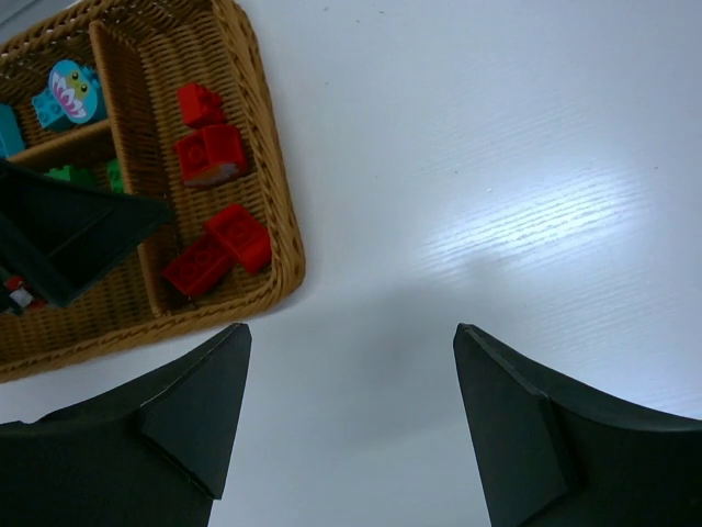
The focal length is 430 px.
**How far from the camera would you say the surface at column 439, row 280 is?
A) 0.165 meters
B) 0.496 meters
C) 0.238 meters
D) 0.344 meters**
D

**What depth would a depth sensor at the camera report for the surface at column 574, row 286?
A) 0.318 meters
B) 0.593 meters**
A

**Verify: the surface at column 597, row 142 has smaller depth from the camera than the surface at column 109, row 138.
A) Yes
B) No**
A

